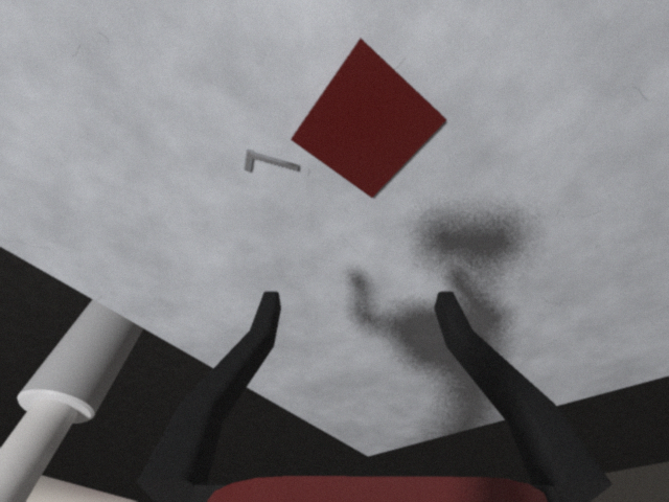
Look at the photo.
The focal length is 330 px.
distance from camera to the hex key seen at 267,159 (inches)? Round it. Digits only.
9
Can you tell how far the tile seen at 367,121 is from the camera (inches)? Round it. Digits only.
8
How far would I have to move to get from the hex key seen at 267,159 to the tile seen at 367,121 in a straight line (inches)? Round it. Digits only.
3
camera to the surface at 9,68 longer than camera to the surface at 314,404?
No
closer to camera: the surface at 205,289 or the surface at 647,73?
surface at 647,73
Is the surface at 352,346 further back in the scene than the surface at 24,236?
Yes
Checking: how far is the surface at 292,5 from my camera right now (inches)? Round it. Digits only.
7
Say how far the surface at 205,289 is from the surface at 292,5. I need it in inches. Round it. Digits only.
9
